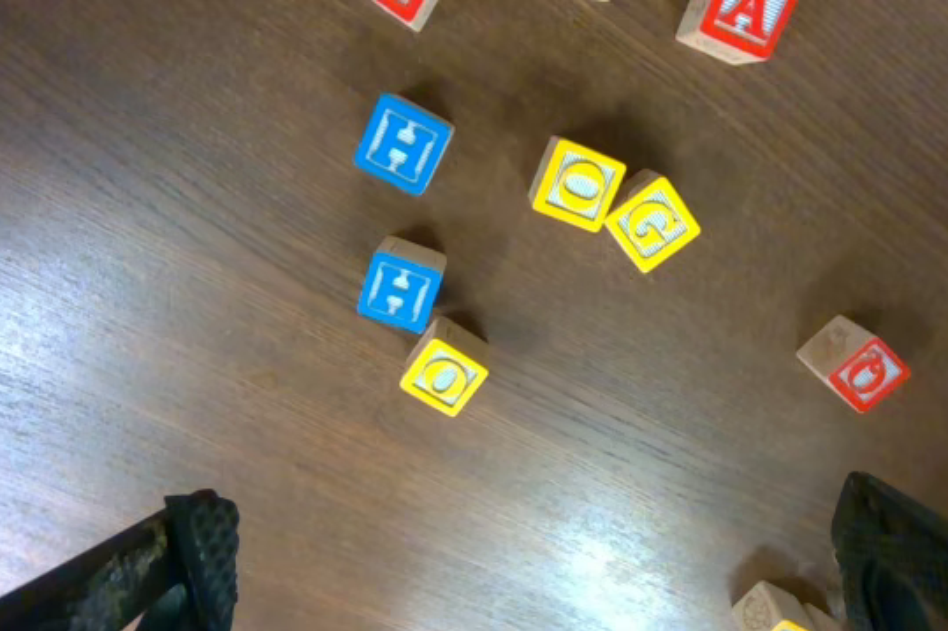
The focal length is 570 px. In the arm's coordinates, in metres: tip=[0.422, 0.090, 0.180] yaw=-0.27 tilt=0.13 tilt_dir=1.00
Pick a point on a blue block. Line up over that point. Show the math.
Blue block: pixel (401, 282)
Going straight down, the gripper lands at: (501, 259)
Gap right in the image: about -0.043 m
Gap up in the image: about -0.003 m
Image right, in the arm's axes = (cos(yaw), sin(yaw)) = (cos(-0.27), sin(-0.27)) = (0.964, -0.267)
Image up, in the arm's axes = (-sin(yaw), cos(yaw)) = (0.267, 0.964)
Move = gap right * image right + gap up * image up = -0.043 * (0.964, -0.267) + (-0.003) * (0.267, 0.964) = (-0.042, 0.009) m
Target = tip + move = (0.422, 0.090) + (-0.042, 0.009) = (0.380, 0.099) m
Distance to move = sqrt((-0.042)^2 + 0.009^2) = 0.043 m
Already lined up (within 0.02 m)? 0.043 >= 0.02, so no
